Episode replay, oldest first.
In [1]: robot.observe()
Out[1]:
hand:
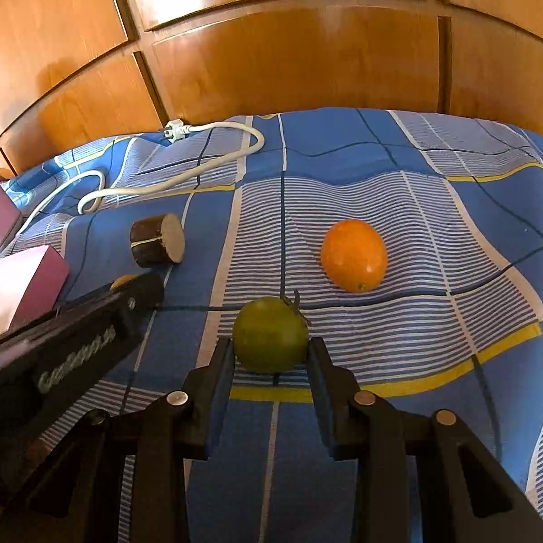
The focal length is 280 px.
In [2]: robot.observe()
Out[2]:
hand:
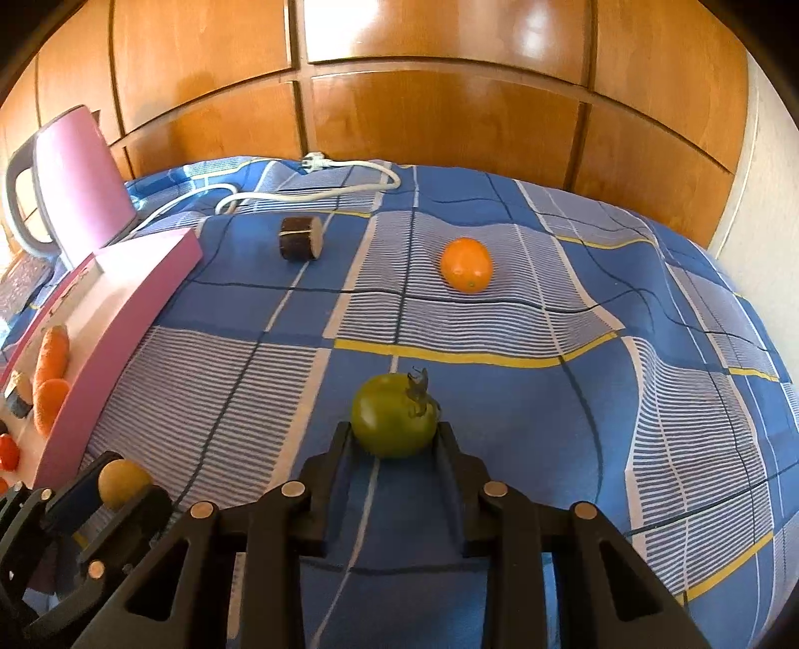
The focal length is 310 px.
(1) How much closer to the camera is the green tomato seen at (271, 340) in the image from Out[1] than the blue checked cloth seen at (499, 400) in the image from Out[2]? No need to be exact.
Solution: 0.04 m
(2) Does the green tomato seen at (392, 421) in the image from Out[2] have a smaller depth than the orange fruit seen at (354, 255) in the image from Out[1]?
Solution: yes
